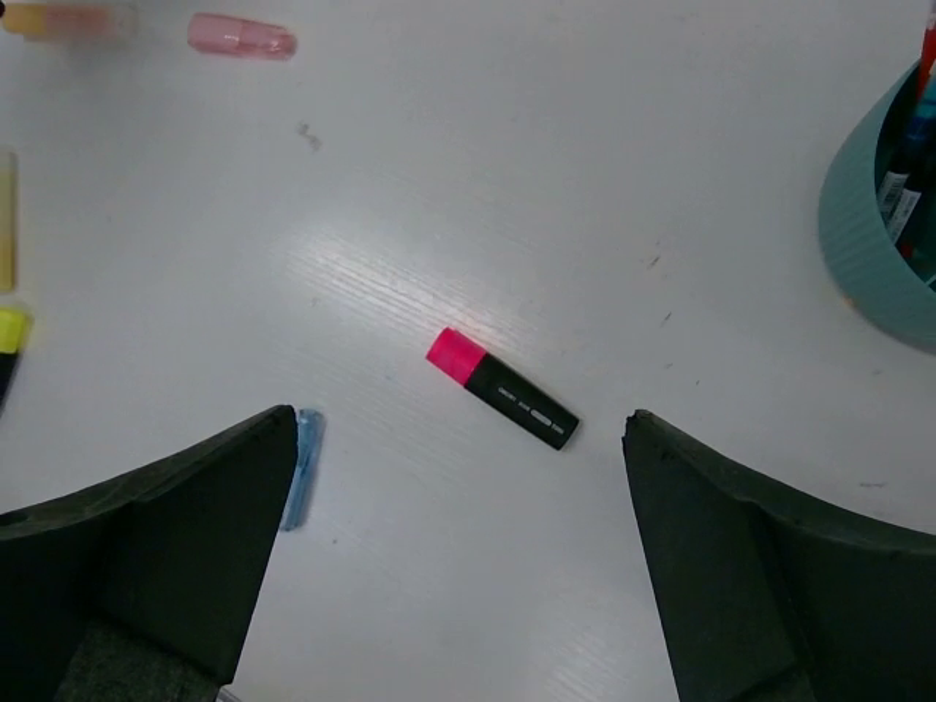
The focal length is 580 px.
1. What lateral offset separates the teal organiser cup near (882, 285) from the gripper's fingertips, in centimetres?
19.8 centimetres to the right or so.
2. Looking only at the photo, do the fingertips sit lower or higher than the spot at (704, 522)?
In the photo, the fingertips appear higher than the spot at (704, 522).
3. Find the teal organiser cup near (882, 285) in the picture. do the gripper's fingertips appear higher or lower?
In the picture, the gripper's fingertips appear lower than the teal organiser cup near (882, 285).
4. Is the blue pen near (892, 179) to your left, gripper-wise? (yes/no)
No.
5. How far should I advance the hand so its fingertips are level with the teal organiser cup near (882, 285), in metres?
Approximately 0.118 metres.
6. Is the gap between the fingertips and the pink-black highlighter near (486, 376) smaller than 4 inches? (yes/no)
No.
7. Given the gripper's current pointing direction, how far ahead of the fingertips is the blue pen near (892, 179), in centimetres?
15.0 centimetres from the fingertips.
